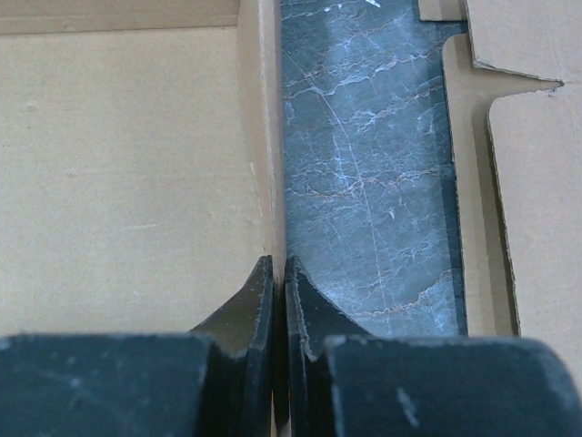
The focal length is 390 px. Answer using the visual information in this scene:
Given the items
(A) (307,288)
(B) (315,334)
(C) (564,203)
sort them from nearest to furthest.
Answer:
(B) (315,334), (A) (307,288), (C) (564,203)

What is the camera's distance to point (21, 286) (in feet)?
0.600

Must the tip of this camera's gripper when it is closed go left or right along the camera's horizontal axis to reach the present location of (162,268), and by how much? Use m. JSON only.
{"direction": "left", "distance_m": 0.057}

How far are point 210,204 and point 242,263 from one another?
0.107 feet

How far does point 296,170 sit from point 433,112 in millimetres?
77

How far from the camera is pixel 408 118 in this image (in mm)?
200

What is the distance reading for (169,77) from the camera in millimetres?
197

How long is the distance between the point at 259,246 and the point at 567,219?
0.147 m

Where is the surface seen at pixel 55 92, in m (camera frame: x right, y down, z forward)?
(-0.118, -0.063, 0.194)

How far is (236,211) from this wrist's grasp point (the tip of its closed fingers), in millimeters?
51

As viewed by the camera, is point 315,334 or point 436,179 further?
point 436,179

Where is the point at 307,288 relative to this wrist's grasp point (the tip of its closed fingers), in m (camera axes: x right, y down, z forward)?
(0.009, 0.002, -0.040)

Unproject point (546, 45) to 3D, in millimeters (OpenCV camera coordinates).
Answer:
(129, -87, 200)

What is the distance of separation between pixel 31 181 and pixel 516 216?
22.7 cm

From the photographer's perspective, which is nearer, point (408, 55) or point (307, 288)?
point (307, 288)

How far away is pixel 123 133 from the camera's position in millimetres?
193

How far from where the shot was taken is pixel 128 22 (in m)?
0.197

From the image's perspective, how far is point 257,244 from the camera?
0.188 metres

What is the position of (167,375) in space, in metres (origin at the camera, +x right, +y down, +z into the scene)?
(-0.010, 0.013, 0.031)

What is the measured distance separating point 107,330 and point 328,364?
0.178m

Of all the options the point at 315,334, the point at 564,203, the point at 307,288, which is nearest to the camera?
the point at 315,334

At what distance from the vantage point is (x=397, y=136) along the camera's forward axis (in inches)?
7.84

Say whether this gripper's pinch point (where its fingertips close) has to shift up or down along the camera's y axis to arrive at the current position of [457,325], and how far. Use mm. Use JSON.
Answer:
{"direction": "down", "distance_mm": 34}

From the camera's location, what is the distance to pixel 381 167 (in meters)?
0.197

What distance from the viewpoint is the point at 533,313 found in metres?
0.171

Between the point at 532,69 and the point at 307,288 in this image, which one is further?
the point at 532,69
